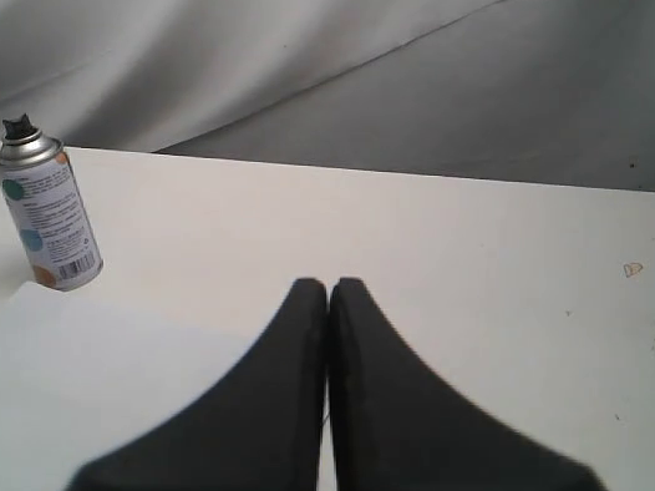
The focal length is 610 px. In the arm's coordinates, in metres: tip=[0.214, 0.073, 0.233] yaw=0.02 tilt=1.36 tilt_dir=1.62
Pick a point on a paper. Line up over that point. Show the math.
Paper: at (66, 376)
Spot straight below the gripper: below the image
Error right in the image ≈ -0.219 m
Error up in the image ≈ 0.237 m
Image right, in the arm's axes = (cos(yaw), sin(yaw)) = (cos(0.02), sin(0.02)) = (1.000, 0.020)
Image up, in the arm's axes = (-sin(yaw), cos(yaw)) = (-0.020, 1.000)
Move = error right × image right + error up × image up = -0.219 × (1.000, 0.020) + 0.237 × (-0.020, 1.000) = (-0.224, 0.233) m
New position = tip + move = (0.214, 0.073) + (-0.224, 0.233) = (-0.010, 0.306) m
Length of the move = √((-0.224)² + 0.233²) = 0.323 m
Lined up before the move (within 0.02 m)? 0.323 ≥ 0.02, so no
